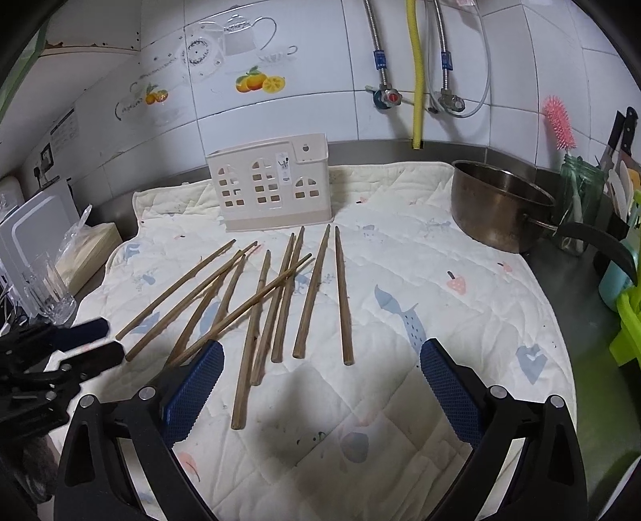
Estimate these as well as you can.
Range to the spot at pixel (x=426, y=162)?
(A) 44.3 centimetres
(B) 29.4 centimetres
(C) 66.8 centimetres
(A)

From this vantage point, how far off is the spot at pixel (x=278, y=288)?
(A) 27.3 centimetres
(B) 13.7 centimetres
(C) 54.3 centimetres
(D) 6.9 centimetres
(A)

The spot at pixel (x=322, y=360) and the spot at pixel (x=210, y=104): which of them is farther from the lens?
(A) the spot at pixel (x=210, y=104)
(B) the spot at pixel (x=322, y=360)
(A)

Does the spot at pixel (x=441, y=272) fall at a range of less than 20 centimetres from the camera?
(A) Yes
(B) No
(B)

